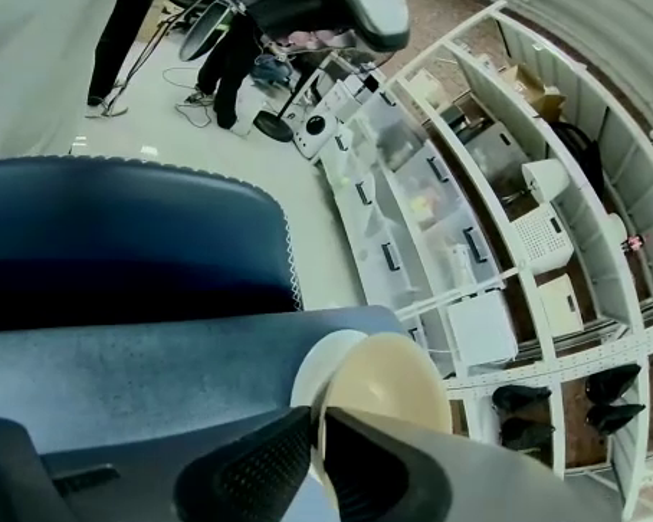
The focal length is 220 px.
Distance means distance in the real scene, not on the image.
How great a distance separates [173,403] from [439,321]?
117.8 cm

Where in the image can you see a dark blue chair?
[121,233]

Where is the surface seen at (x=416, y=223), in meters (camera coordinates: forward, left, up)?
(1.173, -0.498, 0.217)

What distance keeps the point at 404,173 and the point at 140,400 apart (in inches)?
55.12

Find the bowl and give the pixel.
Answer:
(390, 380)

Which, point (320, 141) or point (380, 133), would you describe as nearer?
point (380, 133)

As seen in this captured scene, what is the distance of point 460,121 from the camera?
105.9cm

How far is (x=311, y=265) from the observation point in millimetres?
1343

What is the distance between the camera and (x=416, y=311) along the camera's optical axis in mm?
916

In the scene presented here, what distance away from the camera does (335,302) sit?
1.326m

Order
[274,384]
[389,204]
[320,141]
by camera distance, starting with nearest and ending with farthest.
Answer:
[274,384], [389,204], [320,141]

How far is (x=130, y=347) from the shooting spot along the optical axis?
10.1 cm

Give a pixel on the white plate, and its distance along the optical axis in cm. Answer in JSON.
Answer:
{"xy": [317, 363], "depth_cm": 17.2}

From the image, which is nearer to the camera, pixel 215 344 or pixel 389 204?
pixel 215 344

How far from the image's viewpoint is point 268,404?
0.447 ft

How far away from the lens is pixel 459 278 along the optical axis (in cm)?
93.5

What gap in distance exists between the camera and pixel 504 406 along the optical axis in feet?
2.204

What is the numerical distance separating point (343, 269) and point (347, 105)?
4.773 ft

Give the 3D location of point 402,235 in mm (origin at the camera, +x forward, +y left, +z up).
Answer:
(1223, -432, 155)

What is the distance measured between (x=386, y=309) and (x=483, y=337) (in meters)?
0.829
